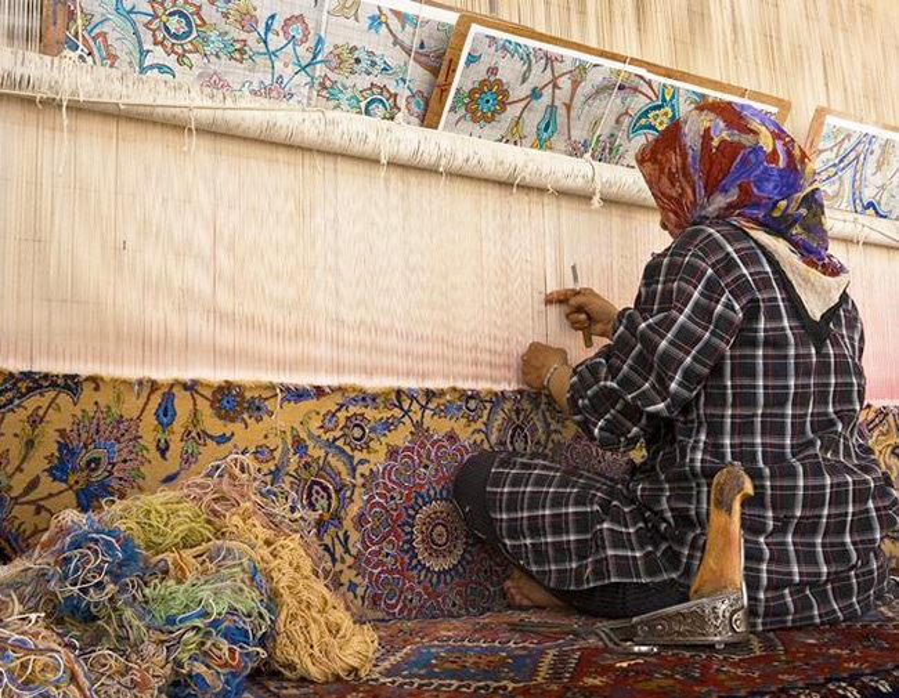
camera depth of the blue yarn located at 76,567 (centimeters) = 192.7
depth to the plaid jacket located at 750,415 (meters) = 2.337
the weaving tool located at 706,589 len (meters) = 0.319
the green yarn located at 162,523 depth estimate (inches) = 83.3
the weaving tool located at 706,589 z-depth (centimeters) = 219.3
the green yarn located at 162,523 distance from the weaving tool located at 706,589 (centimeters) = 83.6
